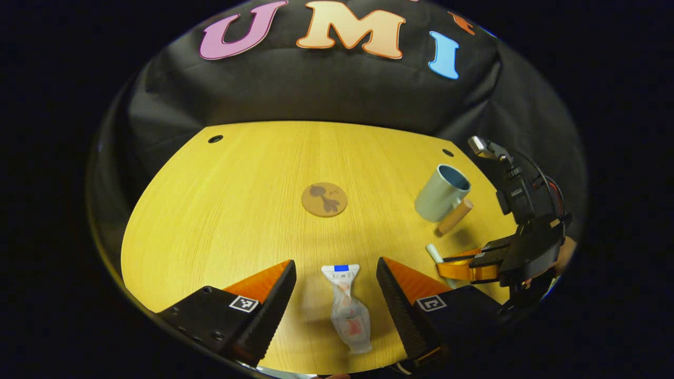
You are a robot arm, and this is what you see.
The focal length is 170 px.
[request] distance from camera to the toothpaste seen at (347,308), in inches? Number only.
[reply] 6
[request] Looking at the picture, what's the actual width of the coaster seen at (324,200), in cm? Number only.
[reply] 8
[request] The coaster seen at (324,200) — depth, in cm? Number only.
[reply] 29
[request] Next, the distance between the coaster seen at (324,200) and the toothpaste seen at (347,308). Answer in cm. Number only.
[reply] 20
